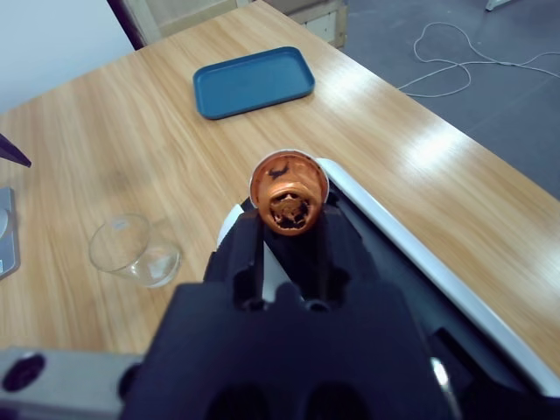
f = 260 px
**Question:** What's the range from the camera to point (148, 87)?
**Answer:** 591 millimeters

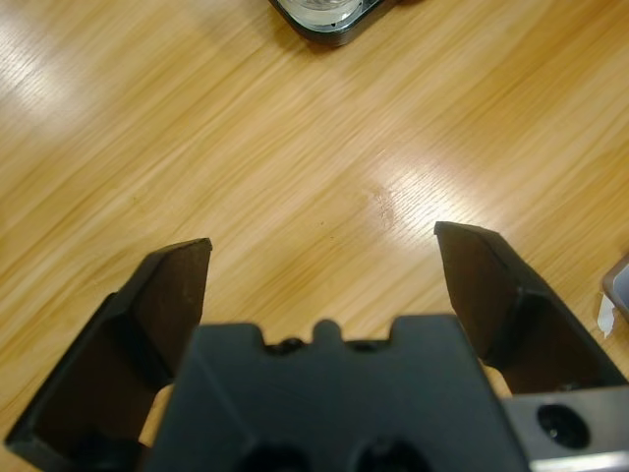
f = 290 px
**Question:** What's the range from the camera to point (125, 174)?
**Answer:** 219 millimeters

